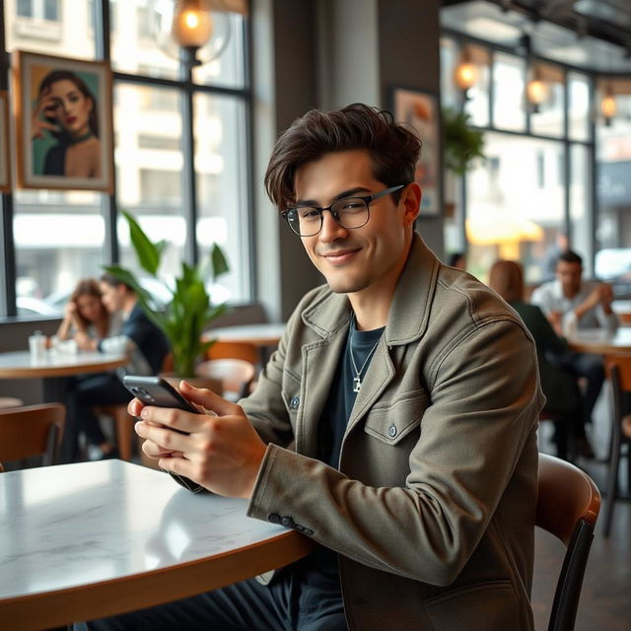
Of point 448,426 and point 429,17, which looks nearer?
point 448,426

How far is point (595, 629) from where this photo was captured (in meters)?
2.65

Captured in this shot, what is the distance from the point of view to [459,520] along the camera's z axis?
45.7 inches

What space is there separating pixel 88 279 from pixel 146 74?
189 cm

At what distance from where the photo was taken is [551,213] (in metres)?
10.4

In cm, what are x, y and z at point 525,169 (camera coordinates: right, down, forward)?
(255, -177, 988)

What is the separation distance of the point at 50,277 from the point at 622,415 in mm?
3710

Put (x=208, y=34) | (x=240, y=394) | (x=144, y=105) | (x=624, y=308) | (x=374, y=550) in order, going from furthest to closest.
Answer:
(x=624, y=308), (x=144, y=105), (x=208, y=34), (x=240, y=394), (x=374, y=550)

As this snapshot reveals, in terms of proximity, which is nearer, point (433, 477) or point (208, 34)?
point (433, 477)

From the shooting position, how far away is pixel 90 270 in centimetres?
570

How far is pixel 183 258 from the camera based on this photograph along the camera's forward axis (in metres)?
6.32

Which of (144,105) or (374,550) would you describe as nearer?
(374,550)

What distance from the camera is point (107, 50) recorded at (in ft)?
18.7

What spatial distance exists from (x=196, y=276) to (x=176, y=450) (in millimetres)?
3071

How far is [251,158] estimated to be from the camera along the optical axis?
22.1ft

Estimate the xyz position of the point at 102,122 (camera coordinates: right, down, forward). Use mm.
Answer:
(-1472, -1329, 5625)

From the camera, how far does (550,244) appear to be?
1027cm

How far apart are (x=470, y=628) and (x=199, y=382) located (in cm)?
282

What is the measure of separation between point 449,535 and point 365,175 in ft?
2.09

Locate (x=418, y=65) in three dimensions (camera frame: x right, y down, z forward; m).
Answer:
(0.86, -2.08, 6.80)

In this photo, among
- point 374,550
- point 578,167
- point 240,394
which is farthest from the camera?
point 578,167

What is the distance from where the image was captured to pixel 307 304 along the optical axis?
1.75m

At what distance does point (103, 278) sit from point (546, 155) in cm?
686
